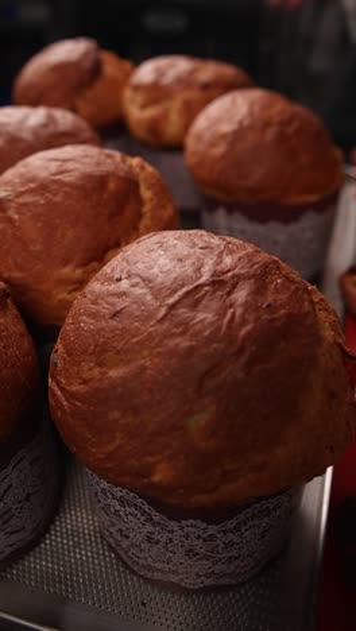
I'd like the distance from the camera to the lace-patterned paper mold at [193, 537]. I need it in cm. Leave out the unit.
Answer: 46.4
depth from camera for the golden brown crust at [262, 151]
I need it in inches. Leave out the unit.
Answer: 25.0
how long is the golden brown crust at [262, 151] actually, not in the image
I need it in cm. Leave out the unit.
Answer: 11.8
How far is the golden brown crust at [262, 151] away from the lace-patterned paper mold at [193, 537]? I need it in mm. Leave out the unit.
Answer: 300
